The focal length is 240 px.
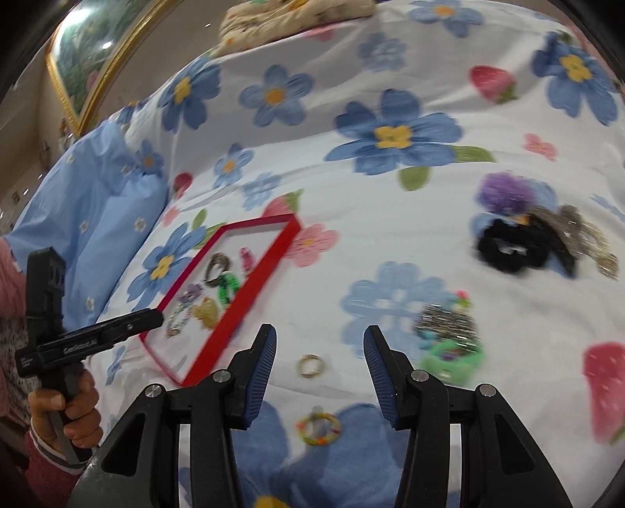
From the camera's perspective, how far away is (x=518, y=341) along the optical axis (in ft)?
0.46

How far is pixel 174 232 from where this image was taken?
0.59 metres

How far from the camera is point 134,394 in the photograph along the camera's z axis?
215mm

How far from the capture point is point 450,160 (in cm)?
32.8

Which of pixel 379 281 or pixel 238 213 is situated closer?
pixel 379 281

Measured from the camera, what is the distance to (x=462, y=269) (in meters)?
0.21

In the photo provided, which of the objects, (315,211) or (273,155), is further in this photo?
(273,155)

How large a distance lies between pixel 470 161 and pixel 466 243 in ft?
0.63

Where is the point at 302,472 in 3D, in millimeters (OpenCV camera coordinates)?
(-10, 139, 120)

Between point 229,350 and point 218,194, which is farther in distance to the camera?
point 218,194

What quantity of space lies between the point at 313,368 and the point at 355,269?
4.67 inches

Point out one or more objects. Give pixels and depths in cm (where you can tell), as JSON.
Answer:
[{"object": "gold ring", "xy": [309, 365]}, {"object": "bedspread", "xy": [391, 242], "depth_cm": 27.2}]

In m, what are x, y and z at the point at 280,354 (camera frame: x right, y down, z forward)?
(-0.037, 0.086, 0.229)

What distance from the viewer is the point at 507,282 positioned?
6.88 inches

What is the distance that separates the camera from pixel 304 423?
6.43 inches

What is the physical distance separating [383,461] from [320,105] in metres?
0.60

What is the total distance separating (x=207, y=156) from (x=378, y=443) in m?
0.76

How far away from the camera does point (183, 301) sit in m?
0.37
